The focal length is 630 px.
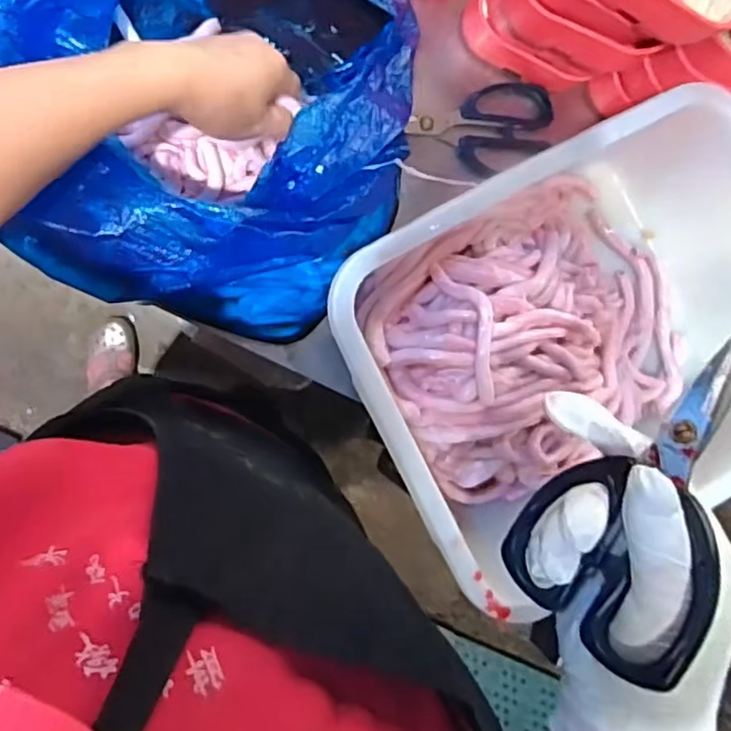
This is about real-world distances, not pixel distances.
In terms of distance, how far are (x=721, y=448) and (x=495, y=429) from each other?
196 millimetres

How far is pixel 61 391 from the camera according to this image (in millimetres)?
1141

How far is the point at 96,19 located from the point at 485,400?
368mm

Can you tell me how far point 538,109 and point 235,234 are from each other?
1.040 feet

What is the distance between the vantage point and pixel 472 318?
0.439 metres

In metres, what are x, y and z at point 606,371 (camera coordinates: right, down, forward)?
(0.180, -0.001, 0.527)

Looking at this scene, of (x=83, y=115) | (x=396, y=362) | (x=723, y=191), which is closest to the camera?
(x=83, y=115)

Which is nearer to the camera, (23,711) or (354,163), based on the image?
(23,711)

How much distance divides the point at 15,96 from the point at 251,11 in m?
0.263

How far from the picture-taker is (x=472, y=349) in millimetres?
429

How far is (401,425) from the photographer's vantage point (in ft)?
1.349

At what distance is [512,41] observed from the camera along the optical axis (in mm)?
484

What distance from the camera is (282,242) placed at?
38.5 cm

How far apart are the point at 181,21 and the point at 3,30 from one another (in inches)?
6.37

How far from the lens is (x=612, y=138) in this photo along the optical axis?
43.3 cm

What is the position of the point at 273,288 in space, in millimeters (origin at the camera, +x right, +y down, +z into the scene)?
(-70, -59, 451)

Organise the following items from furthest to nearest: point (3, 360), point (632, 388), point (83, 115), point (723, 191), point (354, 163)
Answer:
point (3, 360) → point (632, 388) → point (723, 191) → point (354, 163) → point (83, 115)

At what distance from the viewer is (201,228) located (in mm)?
354

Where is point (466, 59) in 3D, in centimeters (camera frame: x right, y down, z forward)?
(8.3, -26.1, 51.9)

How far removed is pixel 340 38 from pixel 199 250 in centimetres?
24.3

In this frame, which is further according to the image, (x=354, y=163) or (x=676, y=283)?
(x=676, y=283)

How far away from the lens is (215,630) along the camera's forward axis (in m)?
0.214

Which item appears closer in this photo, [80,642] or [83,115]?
[80,642]
